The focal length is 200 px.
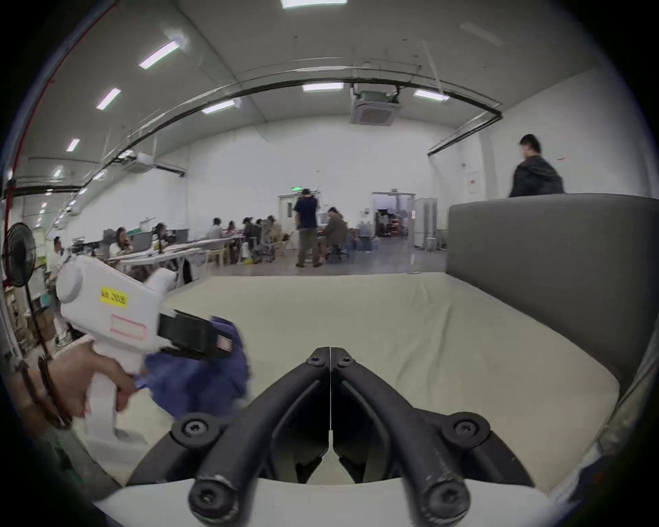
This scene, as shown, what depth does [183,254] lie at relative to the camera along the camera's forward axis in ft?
4.014

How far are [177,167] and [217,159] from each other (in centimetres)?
193.1

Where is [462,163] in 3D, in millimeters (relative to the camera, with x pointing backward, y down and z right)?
(-6402, -4339, 5732)

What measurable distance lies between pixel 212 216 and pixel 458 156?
10.688 metres

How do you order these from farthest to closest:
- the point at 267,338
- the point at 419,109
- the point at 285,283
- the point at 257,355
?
the point at 419,109
the point at 285,283
the point at 267,338
the point at 257,355

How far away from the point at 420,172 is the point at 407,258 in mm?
4032

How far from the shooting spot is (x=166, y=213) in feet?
22.593

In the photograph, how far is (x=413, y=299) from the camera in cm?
88.9

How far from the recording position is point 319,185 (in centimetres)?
679.0

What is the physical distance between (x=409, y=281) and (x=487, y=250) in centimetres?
52.6

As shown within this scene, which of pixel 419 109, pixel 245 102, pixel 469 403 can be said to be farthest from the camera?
pixel 419 109

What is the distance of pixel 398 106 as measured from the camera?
9.611 feet

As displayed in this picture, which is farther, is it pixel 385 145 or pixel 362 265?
pixel 385 145

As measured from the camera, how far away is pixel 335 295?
100.9 centimetres

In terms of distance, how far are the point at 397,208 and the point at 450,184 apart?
2.550m

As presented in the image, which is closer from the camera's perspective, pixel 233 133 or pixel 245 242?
pixel 245 242

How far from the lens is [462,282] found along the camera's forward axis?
106.1 cm

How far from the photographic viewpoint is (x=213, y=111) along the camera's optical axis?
14.870ft

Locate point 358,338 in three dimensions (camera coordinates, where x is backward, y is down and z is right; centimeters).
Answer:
(-59.9, 24.1, 9.3)

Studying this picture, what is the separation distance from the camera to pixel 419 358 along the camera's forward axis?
463 millimetres

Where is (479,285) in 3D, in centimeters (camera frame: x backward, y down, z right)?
(-91.3, 12.7, 87.0)

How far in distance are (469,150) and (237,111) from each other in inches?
355.25

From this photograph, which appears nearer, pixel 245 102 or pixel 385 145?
pixel 245 102
